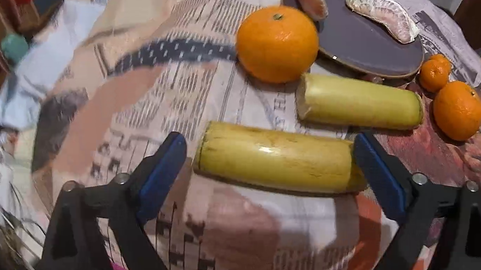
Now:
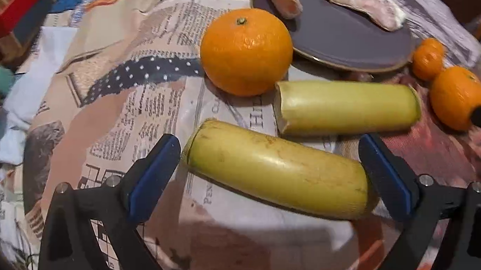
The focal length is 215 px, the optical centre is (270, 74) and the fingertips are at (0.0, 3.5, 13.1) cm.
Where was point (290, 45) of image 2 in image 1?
[317, 44]
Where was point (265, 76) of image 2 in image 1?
[293, 67]
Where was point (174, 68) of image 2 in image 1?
[208, 51]
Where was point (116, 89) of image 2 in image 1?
[149, 64]
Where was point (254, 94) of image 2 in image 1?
[281, 81]
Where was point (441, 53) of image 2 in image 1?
[447, 68]
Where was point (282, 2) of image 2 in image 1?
[309, 5]
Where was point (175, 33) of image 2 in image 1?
[210, 20]
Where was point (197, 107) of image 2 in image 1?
[227, 88]
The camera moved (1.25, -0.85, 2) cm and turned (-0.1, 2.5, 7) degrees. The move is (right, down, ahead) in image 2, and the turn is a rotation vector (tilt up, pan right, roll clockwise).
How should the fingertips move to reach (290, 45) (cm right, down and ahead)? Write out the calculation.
Match in image 1: (317, 44)
Lens distortion: small
Corrected for the turn = (317, 44) rotated by (0.1, -2.5, -7) degrees = (303, 39)
Disparity in x = 303 − 290 = 13 px
Pixels from centre = 303 − 270 = 33 px
Depth = (focal length × move right − pixels from centre × move ahead) / disparity = (215 × 1.25 − 33 × 2) / 13 = (268.75 − 66) / 13 = 202.75 / 13 = 15.6 cm
Right of the camera = (x − centre x) × depth / focal length = (290 − 270) × 15.6 / 215 = 1.5 cm
Down from the camera = (y − centre y) × depth / focal length = (45 − 74) × 15.6 / 215 = -2.1 cm
From the fingertips = (right, down, depth) − fingertips = (1.5, -2.1, 15.6) − (0.0, 3.5, 13.1) = (1.5, -5.6, 2.5) cm
Between the fingers? no
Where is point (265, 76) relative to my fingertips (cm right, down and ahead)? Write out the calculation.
Match in image 1: (293, 67)
Lens distortion: small
Corrected for the turn = (293, 67) rotated by (0.1, -2.5, -7) degrees = (283, 64)
Disparity in x = 283 − 265 = 18 px
Pixels from centre = 283 − 270 = 13 px
Depth = (focal length × move right − pixels from centre × move ahead) / disparity = (215 × 1.25 − 13 × 2) / 18 = (268.75 − 26) / 18 = 242.75 / 18 = 13.5 cm
Right of the camera = (x − centre x) × depth / focal length = (265 − 270) × 13.5 / 215 = -0.3 cm
Down from the camera = (y − centre y) × depth / focal length = (76 − 74) × 13.5 / 215 = 0.1 cm
From the fingertips = (right, down, depth) − fingertips = (-0.3, 0.1, 13.5) − (0.0, 3.5, 13.1) = (-0.3, -3.4, 0.4) cm
Between the fingers? no
